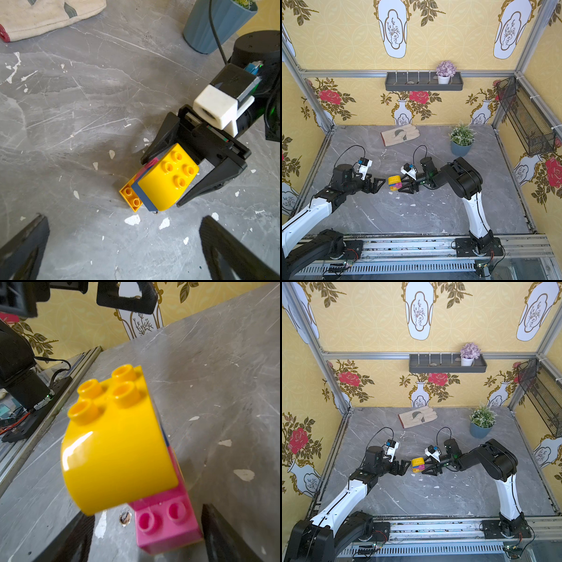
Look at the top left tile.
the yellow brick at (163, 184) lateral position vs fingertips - 0.04 m right.
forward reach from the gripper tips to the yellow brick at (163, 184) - 0.05 m.
